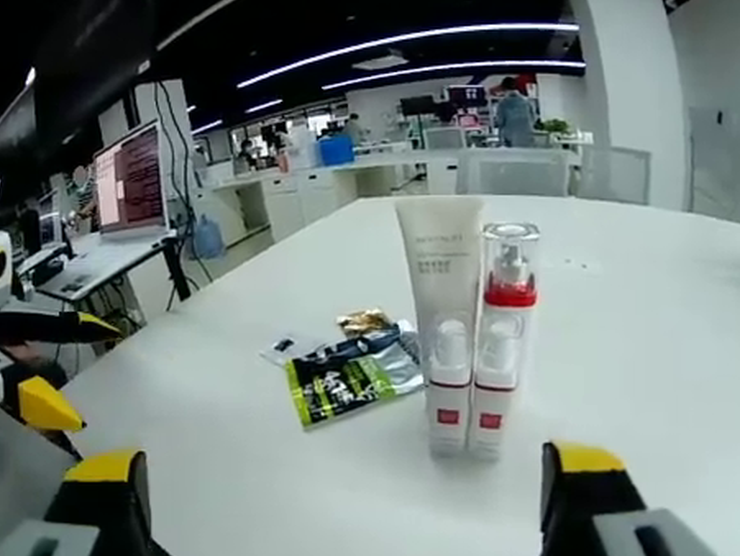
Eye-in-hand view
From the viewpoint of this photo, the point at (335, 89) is 525.7 cm away.
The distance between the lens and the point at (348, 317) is 47.3 cm.
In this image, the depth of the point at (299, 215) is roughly 293.3 cm.
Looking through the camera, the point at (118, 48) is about 36.7 cm away.
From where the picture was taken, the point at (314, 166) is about 294.7 cm away.
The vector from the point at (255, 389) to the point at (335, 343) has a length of 11.5 cm.
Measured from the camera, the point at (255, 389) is 35.3 cm away.
